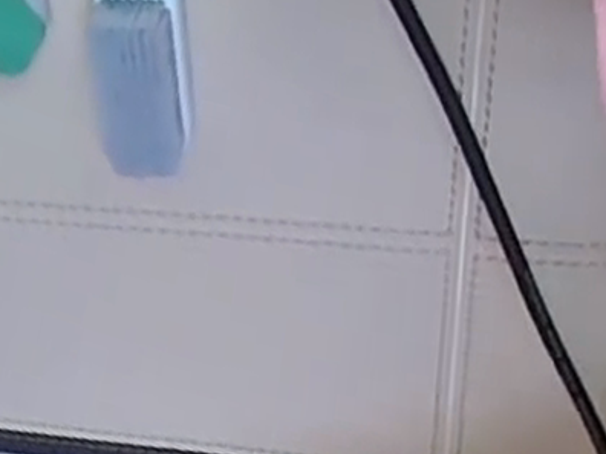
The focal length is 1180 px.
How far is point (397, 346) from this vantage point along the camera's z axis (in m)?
0.579

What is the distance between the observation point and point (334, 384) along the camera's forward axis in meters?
0.601

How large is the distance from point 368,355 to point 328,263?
0.060m

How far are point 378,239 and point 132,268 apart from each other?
0.395 ft

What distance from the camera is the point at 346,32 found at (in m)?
0.486

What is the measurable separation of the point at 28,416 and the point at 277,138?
0.233 metres

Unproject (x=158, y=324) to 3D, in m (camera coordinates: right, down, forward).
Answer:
(-0.072, 0.049, 0.589)

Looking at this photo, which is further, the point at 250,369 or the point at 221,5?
the point at 250,369

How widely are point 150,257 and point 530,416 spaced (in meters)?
0.199

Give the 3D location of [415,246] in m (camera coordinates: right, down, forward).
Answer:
(0.050, 0.008, 0.536)

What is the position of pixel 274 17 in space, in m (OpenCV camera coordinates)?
(-0.011, -0.086, 0.480)

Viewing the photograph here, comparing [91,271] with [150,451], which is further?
[150,451]

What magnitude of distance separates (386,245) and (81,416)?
0.207m

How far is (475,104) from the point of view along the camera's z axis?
19.82 inches

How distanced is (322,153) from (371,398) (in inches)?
5.76

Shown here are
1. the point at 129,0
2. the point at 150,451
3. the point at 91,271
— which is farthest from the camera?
the point at 150,451

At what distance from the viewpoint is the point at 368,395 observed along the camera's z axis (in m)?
0.603

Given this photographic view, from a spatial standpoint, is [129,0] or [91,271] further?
[91,271]

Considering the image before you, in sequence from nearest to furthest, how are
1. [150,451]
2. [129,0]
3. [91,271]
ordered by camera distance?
[129,0]
[91,271]
[150,451]

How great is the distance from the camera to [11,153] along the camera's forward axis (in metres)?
0.535

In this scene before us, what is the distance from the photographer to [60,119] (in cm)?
51.8

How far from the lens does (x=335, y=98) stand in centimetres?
50.7

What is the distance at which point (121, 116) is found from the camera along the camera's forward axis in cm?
47.0
